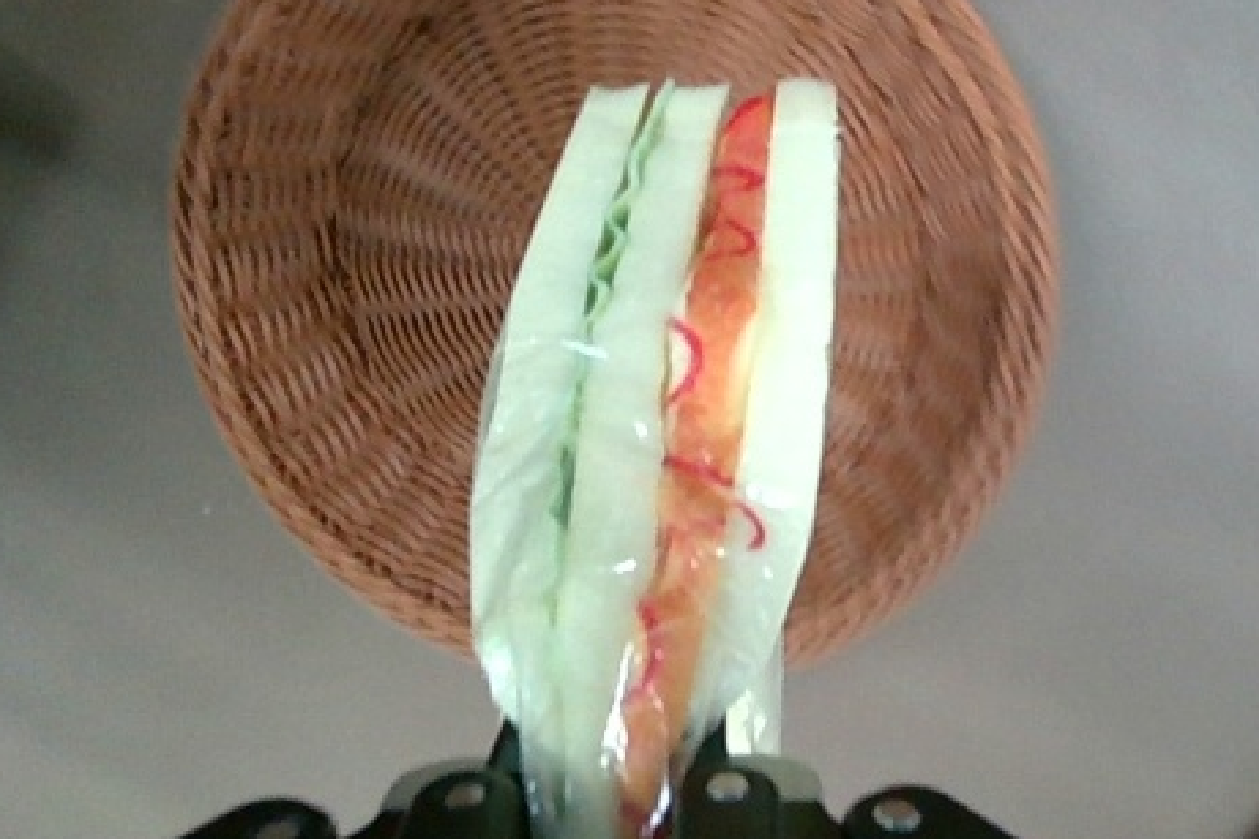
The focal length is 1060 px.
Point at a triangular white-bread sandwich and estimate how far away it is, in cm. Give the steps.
Position in the image: (648, 455)
Edge pixels: (477, 484), (811, 525)
Size in the image = √((811 − 477)² + (525 − 484)²) = 337 px
True size ≈ 4.5 cm
Distance from the camera = focal length × true size / size in the image = 1060 × 4.5 / 337 = 14.2 cm
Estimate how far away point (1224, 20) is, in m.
0.355
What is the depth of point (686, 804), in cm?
11.3
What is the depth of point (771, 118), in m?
0.184
